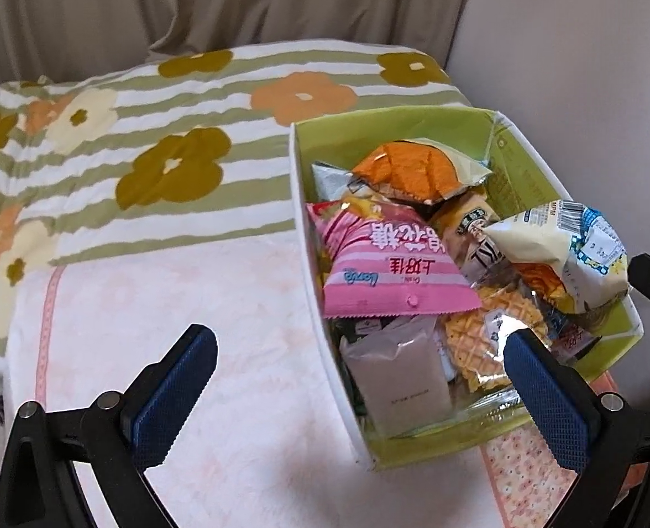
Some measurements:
the depth at the pink bag seen at 389,270? A rough figure will do.
Answer:
About 243 millimeters
For this image, is the waffle pack seen at 475,344 less than 200 millimeters away from the camera? Return a boolean.
Answer:
False
I'd like the distance from the camera to the yellow-and-blue chip bag seen at 566,253. A rough figure will do.
Answer:
About 190 millimeters
Tell which is farther away: the orange bag seen at 406,170 or the grey pouch seen at 400,386.
Answer:
The orange bag
